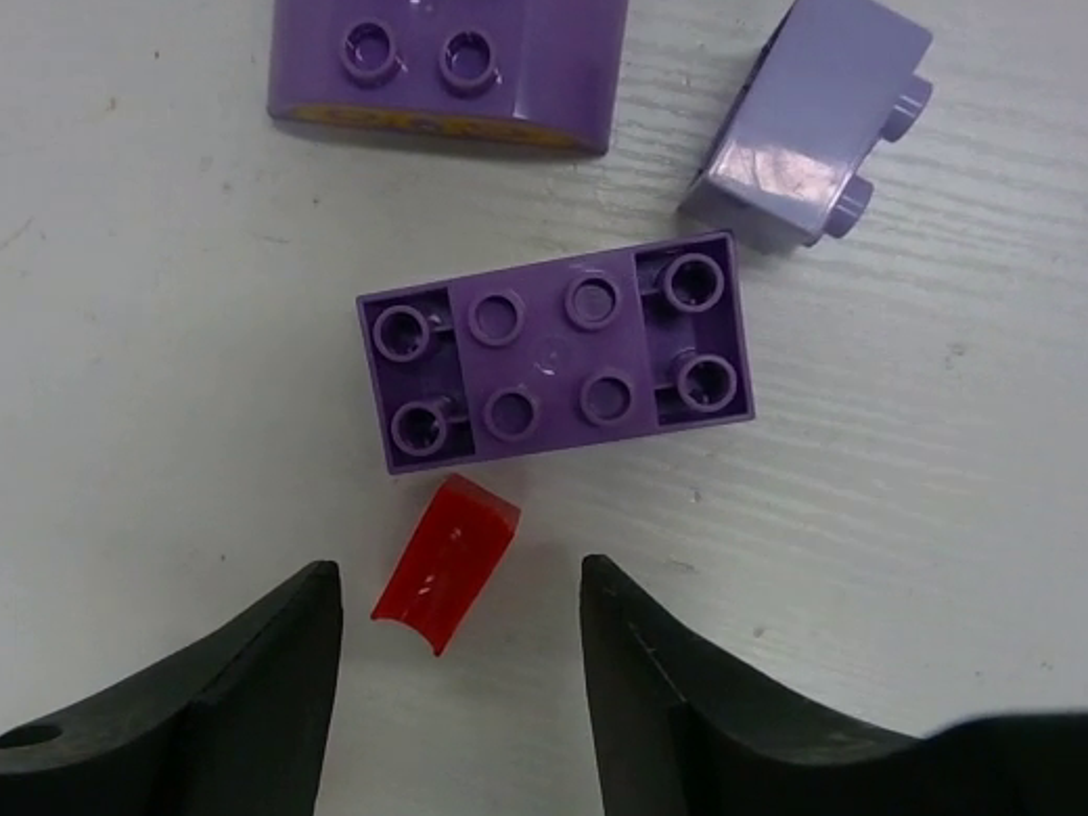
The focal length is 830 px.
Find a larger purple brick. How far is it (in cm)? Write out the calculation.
Position in the image: (614, 346)
Edges: (373, 386), (740, 324)
Size in pixels = sqrt((740 - 373)^2 + (386 - 324)^2) = 372 px
Physical size: about 6.3 cm
Distance = focal length * physical size / size in pixels = 830 * 6.3 / 372 = 14.1 cm
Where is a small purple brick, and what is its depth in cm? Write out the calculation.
Position in the image: (835, 86)
Edges: (744, 88), (866, 153)
Size in pixels = sqrt((866 - 744)^2 + (153 - 88)^2) = 138 px
Physical size: about 2.0 cm
Distance = focal length * physical size / size in pixels = 830 * 2.0 / 138 = 12.0 cm
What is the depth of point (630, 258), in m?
0.134
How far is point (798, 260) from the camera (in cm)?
14.9
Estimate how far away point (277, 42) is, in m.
0.143
